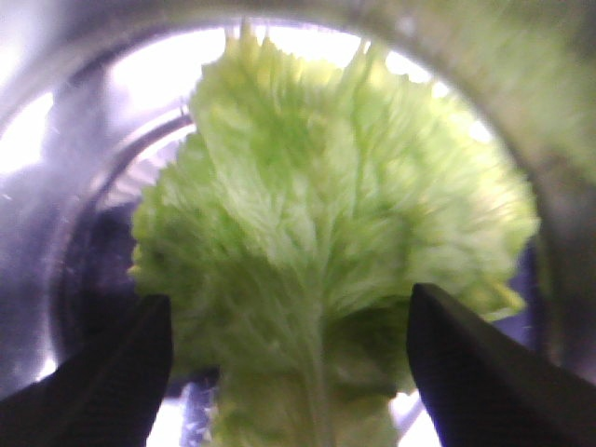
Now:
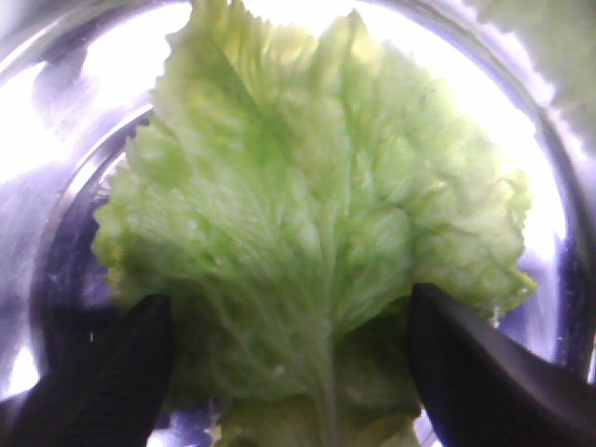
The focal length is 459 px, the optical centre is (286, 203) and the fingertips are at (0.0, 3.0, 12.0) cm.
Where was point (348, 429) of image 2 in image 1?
[334, 404]
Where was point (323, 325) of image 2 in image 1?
[315, 307]
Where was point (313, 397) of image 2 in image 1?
[303, 372]
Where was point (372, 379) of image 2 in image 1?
[359, 361]
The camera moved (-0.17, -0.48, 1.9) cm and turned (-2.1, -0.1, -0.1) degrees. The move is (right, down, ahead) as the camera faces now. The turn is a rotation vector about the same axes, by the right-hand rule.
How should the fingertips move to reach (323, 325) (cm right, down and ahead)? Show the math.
Match in image 1: (315, 307)
Lens distortion: small
With the camera's turn undone = (315, 307) rotated by (2.1, 0.1, 0.1) degrees = (315, 290)
Parallax in y = 290 − 325 = -35 px
Pixels from centre = 290 − 203 = 87 px
Depth = (focal length × move down − pixels from centre × move ahead) ÷ parallax = (459 × (-0.48) − 87 × 1.9) ÷ (-35) = (-220.32 − 165.3) ÷ (-35) = -385.62 ÷ (-35) = 11.0 cm
Right of the camera = (x − centre x) × depth ÷ focal length = (323 − 286) × 11.0 ÷ 459 = 0.9 cm
Down from the camera = (y − centre y) × depth ÷ focal length = (325 − 203) × 11.0 ÷ 459 = 2.9 cm
Offset = (right, down, depth) − fingertips = (0.9, 2.9, 11.0) − (0.0, 3.0, 12.0) = (0.9, -0.1, -1.0) cm
Between the fingers? yes
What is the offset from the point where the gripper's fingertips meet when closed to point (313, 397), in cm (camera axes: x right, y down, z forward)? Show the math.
Match in image 1: (303, 372)
Lens distortion: small
With the camera's turn undone = (303, 372) rotated by (2.1, 0.1, 0.1) degrees = (303, 353)
Parallax in y = 353 − 397 = -44 px
Pixels from centre = 353 − 203 = 150 px
Depth = (focal length × move down − pixels from centre × move ahead) ÷ parallax = (459 × (-0.48) − 150 × 1.9) ÷ (-44) = (-220.32 − 285) ÷ (-44) = -505.32 ÷ (-44) = 11.5 cm
Right of the camera = (x − centre x) × depth ÷ focal length = (313 − 286) × 11.5 ÷ 459 = 0.7 cm
Down from the camera = (y − centre y) × depth ÷ focal length = (397 − 203) × 11.5 ÷ 459 = 4.9 cm
Offset = (right, down, depth) − fingertips = (0.7, 4.9, 11.5) − (0.0, 3.0, 12.0) = (0.7, 1.9, -0.5) cm
Between the fingers? maybe
